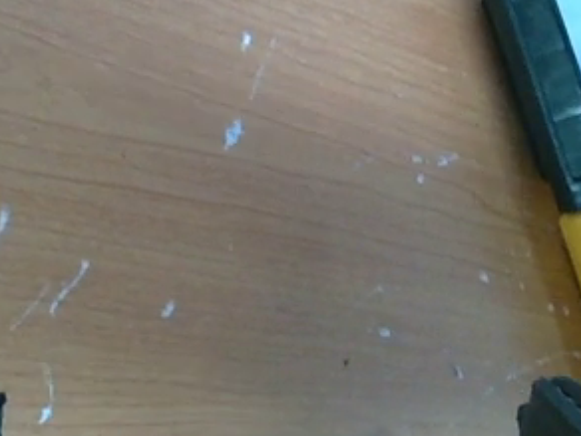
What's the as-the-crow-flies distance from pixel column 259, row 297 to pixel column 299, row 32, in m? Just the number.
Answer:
0.110
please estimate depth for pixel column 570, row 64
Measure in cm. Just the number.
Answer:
36.0
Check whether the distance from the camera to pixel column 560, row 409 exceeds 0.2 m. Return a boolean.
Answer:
false
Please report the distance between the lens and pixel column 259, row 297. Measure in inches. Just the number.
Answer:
11.9
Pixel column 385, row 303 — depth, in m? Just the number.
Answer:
0.341
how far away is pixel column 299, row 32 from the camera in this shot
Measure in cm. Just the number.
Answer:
32.1
